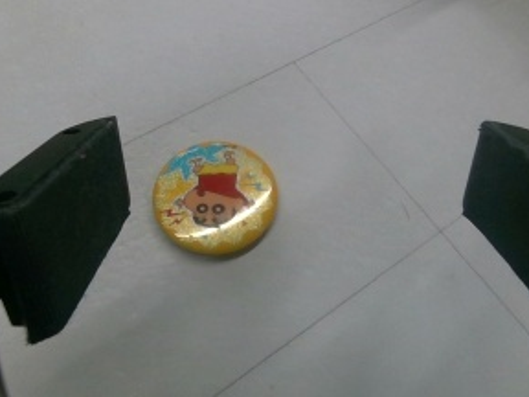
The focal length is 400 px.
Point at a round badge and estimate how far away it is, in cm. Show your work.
Location: (213, 190)
Edge pixels: (153, 198), (276, 198)
Size in the image = 276 - 153 = 123 px
Physical size: about 4.2 cm
Depth = focal length * physical size / size in the image = 400 * 4.2 / 123 = 13.7 cm
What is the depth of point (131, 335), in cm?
12.2
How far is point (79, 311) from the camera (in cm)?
12.5
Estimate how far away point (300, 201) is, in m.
0.145
